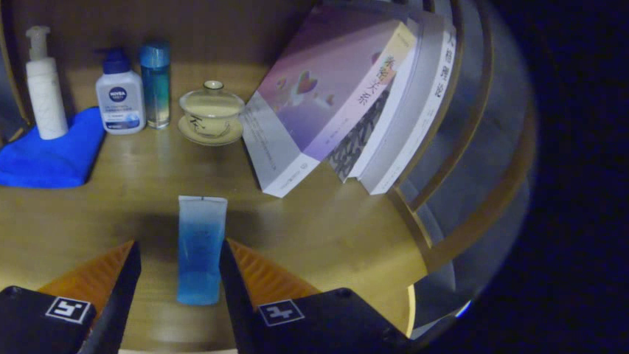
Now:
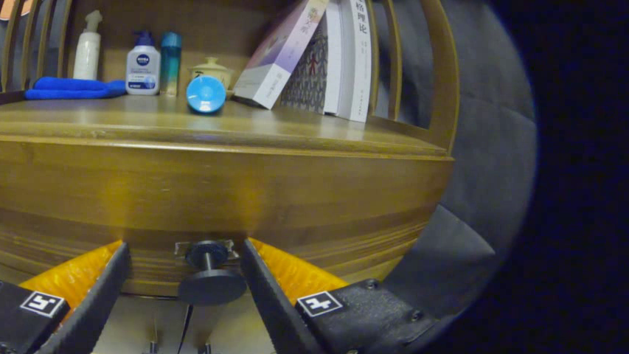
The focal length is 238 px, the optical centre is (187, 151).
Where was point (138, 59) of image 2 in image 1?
[112, 94]
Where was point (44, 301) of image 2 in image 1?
on the gripper
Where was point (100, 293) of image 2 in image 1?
on the gripper
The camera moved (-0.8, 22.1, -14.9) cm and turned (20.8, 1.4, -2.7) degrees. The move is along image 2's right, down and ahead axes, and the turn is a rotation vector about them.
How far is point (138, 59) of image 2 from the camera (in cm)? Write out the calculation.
Match in image 1: (112, 94)
Lens distortion: too large to triangulate
Depth ≈ 43.6 cm
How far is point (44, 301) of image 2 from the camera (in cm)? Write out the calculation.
Match in image 1: it moves with the camera, so can't triangulate
Depth ≈ 6.0 cm
